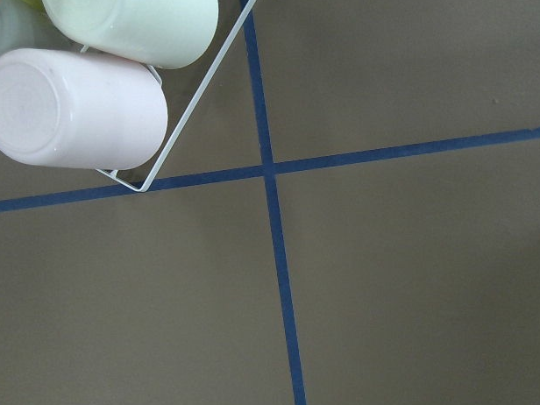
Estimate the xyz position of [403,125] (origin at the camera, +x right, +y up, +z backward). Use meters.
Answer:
(0.117, 0.067, -0.358)

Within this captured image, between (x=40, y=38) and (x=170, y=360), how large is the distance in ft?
0.880

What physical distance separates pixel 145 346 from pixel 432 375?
25.5 cm

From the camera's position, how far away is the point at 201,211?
1.177 ft

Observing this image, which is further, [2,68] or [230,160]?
[230,160]

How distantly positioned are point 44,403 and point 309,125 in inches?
13.42

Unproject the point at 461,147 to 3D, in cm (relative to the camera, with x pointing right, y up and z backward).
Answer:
(16.8, 4.8, -35.7)

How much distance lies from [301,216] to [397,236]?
8.6 centimetres

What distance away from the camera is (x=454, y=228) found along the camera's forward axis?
0.357 meters

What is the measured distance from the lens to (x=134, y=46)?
233 mm

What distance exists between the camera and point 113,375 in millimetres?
359

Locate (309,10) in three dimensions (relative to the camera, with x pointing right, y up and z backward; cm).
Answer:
(3.4, 16.8, -35.9)

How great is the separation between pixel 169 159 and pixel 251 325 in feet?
0.535

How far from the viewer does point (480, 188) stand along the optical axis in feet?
1.171

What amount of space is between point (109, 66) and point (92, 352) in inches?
10.02

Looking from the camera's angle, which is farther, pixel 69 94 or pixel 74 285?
pixel 74 285

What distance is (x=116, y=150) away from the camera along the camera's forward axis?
23.8cm

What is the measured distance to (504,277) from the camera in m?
0.356

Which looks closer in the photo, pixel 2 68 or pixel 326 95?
pixel 2 68

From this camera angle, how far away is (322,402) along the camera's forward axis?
35.7cm

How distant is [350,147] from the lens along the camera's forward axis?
35.8cm
